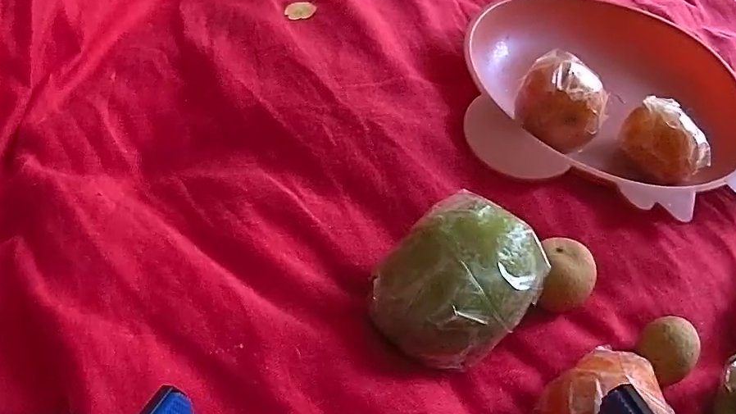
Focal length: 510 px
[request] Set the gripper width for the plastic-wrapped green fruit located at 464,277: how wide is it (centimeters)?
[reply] I'd put it at 5.2 cm.
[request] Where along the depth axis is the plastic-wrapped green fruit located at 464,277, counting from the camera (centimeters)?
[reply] It's about 13.8 cm away.
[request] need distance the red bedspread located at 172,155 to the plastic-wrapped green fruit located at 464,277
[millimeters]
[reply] Looks like 136 mm.
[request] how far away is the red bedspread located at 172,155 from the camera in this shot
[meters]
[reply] That's 0.197 m.
